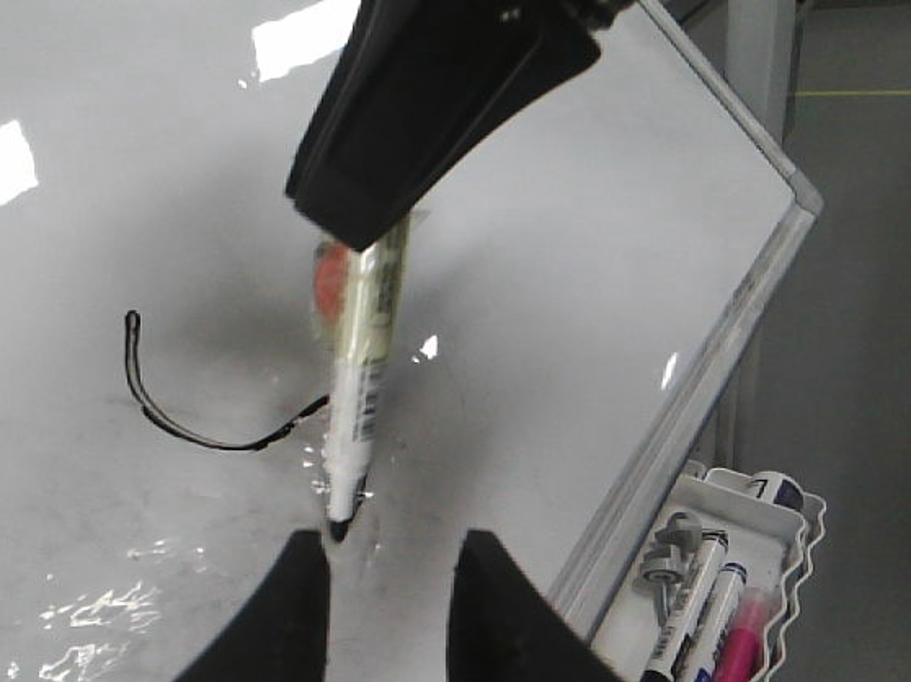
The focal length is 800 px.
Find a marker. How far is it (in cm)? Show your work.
Location: (373, 270)
Opposite edges: (333, 372), (381, 379)
Span in pixels = √((381 - 333)² + (379 - 372)²) = 49 px
True span ≈ 1.3 cm
Depth = focal length × true span / span in pixels = 800 × 1.3 / 49 = 21.2 cm
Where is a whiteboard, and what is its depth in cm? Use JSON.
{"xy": [79, 162], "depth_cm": 24.5}
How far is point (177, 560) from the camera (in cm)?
21.2
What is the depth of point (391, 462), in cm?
26.3
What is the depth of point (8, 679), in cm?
18.1
